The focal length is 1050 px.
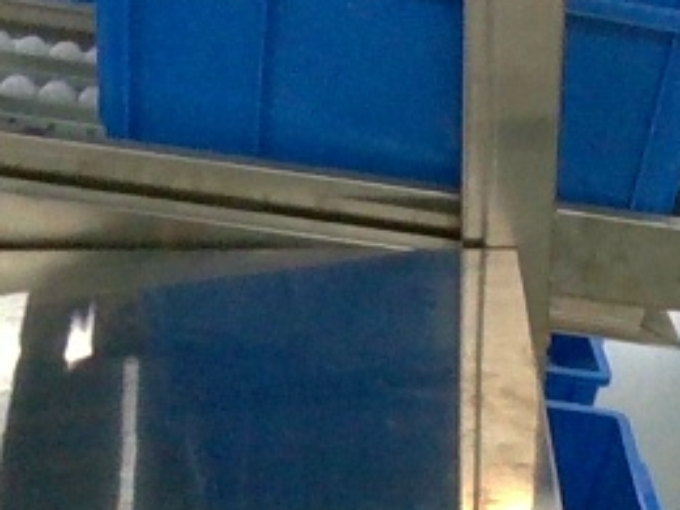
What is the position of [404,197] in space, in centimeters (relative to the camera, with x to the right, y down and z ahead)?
(4.8, -4.1, 79.0)

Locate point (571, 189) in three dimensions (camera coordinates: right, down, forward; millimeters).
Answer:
(179, -49, 818)

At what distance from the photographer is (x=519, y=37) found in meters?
0.69

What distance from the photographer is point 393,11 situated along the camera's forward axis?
2.559 feet

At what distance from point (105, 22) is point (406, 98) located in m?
0.23

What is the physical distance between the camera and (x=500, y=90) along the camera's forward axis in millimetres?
702

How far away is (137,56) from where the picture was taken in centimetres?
82.6

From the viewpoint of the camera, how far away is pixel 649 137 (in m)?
0.79

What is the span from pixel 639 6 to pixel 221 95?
1.022 ft

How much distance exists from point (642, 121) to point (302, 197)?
0.26m

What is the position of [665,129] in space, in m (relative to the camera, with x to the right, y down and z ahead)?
(0.243, -0.093, 0.791)

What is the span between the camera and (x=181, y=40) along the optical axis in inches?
32.11

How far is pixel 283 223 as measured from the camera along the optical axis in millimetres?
783

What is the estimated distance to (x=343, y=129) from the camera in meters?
0.82

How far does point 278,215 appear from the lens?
0.79m
